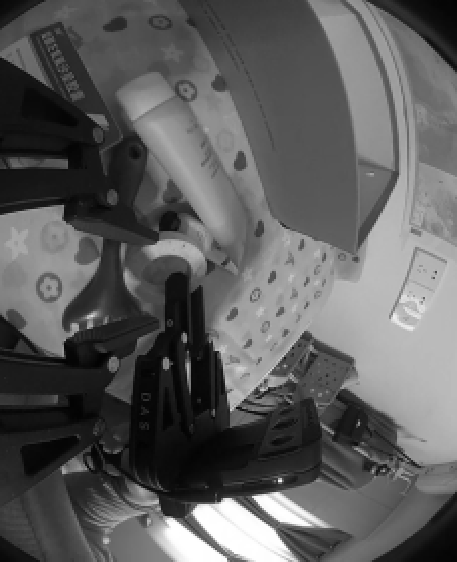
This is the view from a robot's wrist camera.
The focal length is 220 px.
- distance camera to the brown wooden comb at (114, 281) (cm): 13.7
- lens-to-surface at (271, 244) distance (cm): 25.1
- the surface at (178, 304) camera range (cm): 14.1
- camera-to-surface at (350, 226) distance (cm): 15.1
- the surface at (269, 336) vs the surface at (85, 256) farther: surface at (269, 336)
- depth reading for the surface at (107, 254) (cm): 13.2
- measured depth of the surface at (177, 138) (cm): 10.5
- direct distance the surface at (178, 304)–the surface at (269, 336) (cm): 24.4
